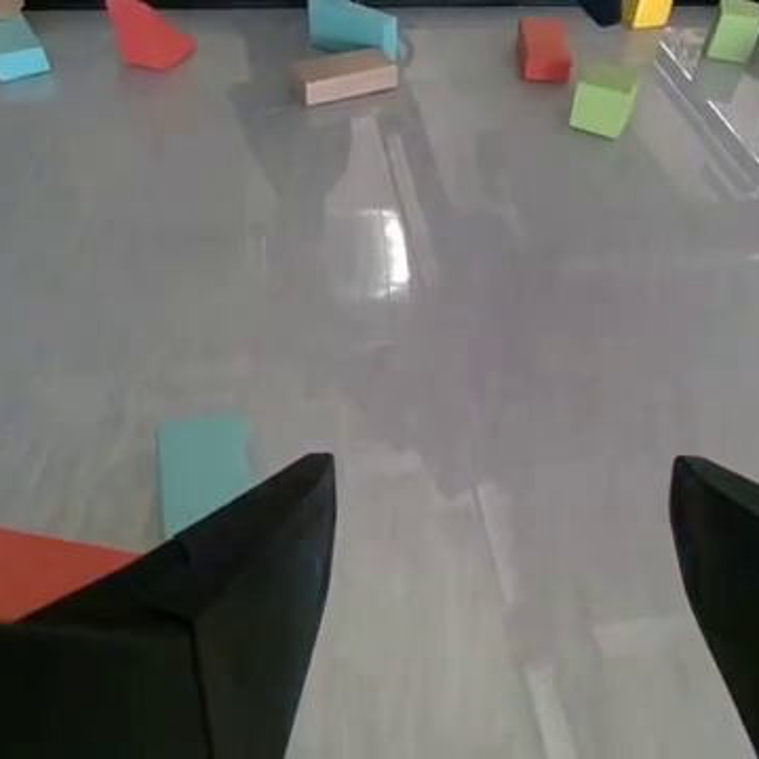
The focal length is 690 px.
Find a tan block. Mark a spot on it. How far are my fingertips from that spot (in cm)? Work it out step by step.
Where the fingertips would meet: pixel (498, 492), depth ≈ 10.9 cm
Tan block: pixel (346, 74), depth ≈ 41.6 cm
Ahead = object depth − fingertip depth = 41.6 − 10.9 = 30.7 cm
Right of the fingertips ≈ -6.2 cm
Down from the fingertips ≈ -20.1 cm
Distance = √(ahead² + right² + down²) = √(30.7² + (-6.2)² + (-20.1)²) = 37.2 cm
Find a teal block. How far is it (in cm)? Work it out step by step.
Pixel: (207, 475)
Edge pixels: (161, 479), (252, 469)
Size in pixels = √((252 − 161)² + (479 − 469)²) = 92 px
Actual size ≈ 3.0 cm
Depth = focal length × actual size ÷ size in pixels = 690 × 3.0 ÷ 92 = 22.5 cm
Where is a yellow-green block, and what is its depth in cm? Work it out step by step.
Pixel: (606, 87)
Edge pixels: (595, 134), (612, 66)
Size in pixels = √((612 − 595)² + (134 − 66)²) = 70 px
Actual size ≈ 4.0 cm
Depth = focal length × actual size ÷ size in pixels = 690 × 4.0 ÷ 70 = 39.4 cm
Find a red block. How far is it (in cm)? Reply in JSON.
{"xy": [154, 45], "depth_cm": 42.6}
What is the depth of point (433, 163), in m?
0.39
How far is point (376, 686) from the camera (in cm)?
20.8
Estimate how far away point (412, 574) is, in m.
0.23
